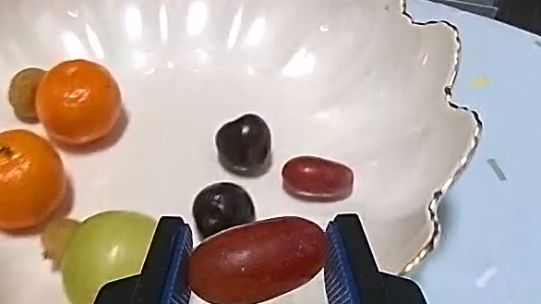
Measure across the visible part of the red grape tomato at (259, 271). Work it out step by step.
Actual size: about 1.7 cm
Endpoints: (247, 224), (268, 300)
Size in pixels = sqrt((268 - 247)^2 + (300 - 224)^2) = 79 px
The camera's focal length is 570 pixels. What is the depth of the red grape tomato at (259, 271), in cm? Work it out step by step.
Depth = focal length * actual size / size in pixels = 570 * 1.7 / 79 = 12.3 cm
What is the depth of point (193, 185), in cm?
27.7
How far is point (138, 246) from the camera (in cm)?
19.9
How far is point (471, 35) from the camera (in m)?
0.37
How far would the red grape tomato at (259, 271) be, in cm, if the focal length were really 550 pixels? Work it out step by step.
Depth = focal length * actual size / size in pixels = 550 * 1.7 / 79 = 11.8 cm
